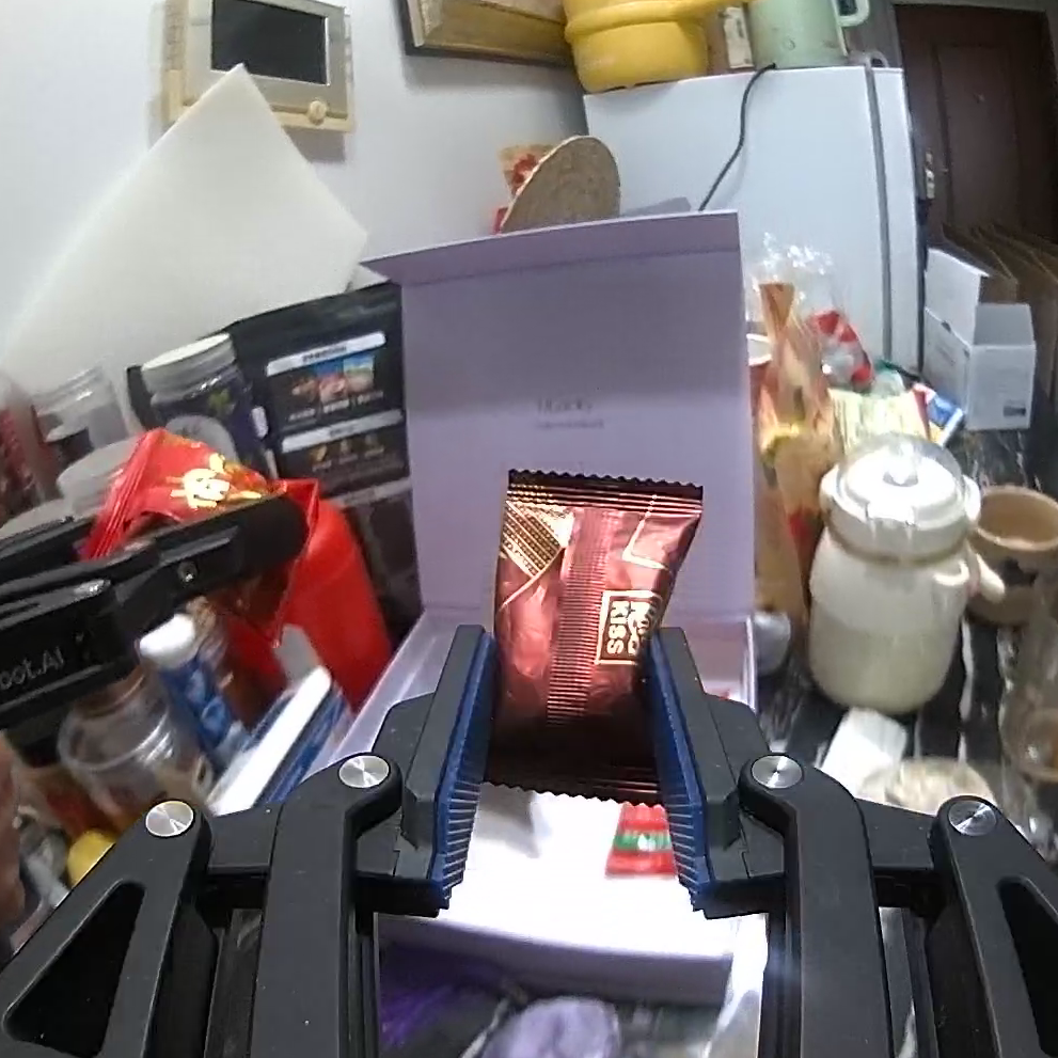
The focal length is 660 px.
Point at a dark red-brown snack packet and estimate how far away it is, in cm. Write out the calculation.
Position in the image: (593, 550)
Opposite edges: (565, 791), (607, 477)
Span in pixels = √((607 - 565)² + (791 - 477)²) = 317 px
Real span ≈ 6.2 cm
Depth = focal length · real span / span in pixels = 660 · 6.2 / 317 = 12.9 cm
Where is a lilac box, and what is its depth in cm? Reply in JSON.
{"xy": [574, 347], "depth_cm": 39.8}
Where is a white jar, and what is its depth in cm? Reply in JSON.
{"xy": [895, 573], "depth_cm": 31.3}
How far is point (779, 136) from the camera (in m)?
0.852
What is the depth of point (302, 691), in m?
0.332
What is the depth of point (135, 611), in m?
0.107
